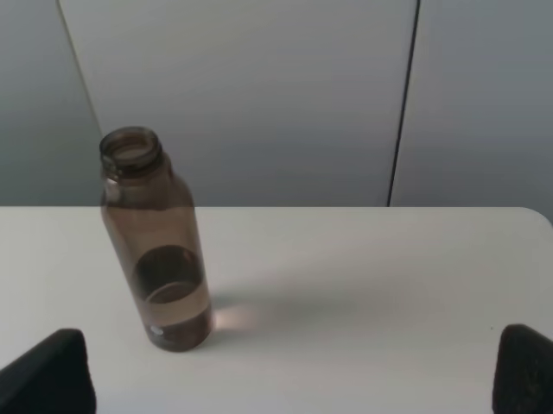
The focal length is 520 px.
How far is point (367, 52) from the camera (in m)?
0.62
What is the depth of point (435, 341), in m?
0.50
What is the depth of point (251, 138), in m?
0.72
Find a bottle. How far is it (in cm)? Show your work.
Pixel: (149, 216)
Opposite edges: (117, 253), (196, 223)
Size in the image = sqrt((196 - 117)^2 + (253 - 223)^2) = 85 px
True size ≈ 6.2 cm
Distance from the camera = focal length * true size / size in the image = 520 * 6.2 / 85 = 37.9 cm
